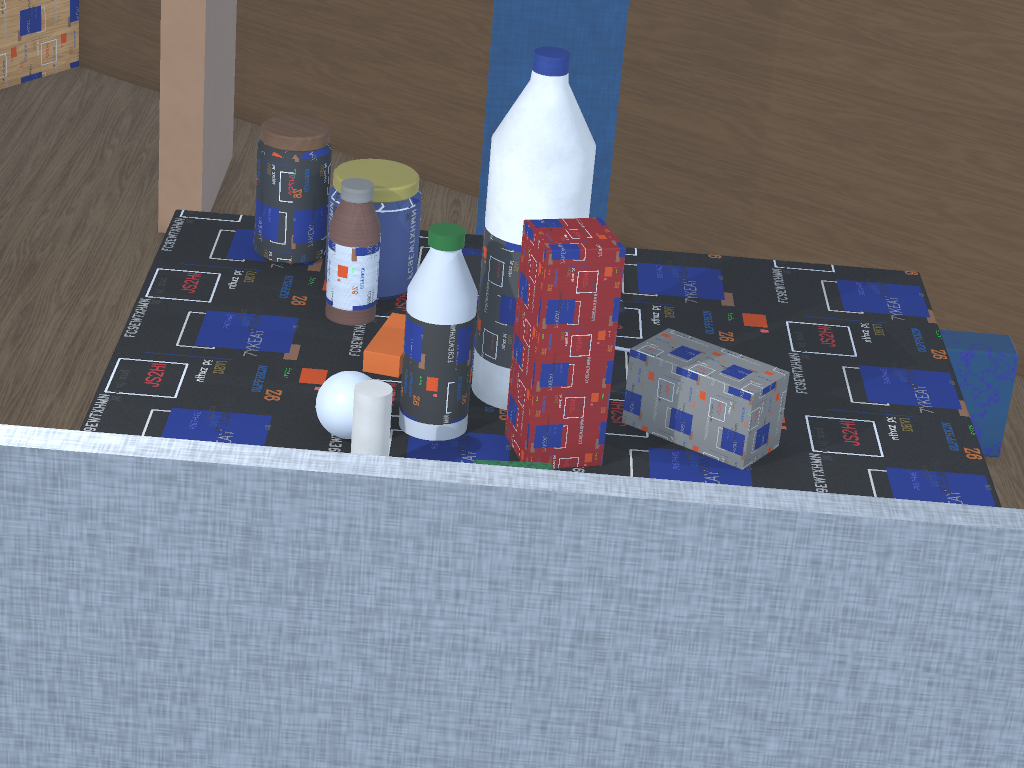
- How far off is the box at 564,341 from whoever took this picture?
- 181 cm or so.
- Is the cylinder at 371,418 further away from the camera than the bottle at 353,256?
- nope
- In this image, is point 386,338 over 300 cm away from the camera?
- nope
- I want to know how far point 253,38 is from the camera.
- That's 524 cm.
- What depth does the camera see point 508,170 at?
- Its depth is about 186 cm.
